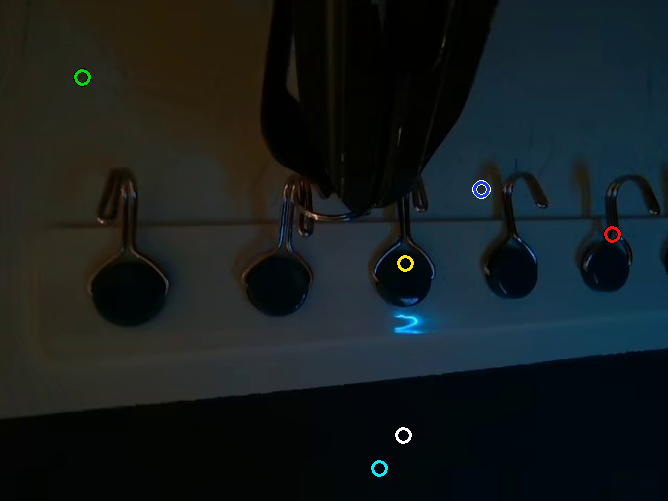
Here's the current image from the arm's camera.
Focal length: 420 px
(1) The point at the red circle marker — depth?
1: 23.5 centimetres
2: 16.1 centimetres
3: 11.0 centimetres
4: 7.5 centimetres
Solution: 2
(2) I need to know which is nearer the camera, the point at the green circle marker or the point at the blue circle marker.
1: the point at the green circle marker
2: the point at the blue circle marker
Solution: 1
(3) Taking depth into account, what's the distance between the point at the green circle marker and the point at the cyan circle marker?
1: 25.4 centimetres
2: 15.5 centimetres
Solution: 2
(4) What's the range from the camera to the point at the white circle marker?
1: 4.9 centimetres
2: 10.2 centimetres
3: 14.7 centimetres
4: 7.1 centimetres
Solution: 3
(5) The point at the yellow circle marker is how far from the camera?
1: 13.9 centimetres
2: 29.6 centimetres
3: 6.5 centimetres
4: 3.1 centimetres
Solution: 1
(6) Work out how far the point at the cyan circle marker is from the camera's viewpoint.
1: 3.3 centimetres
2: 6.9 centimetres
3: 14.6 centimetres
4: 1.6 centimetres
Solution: 3
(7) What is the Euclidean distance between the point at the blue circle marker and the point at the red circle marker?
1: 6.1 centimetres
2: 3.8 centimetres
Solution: 1
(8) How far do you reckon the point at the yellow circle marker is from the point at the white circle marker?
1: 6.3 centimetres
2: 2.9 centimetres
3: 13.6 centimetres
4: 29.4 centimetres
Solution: 1
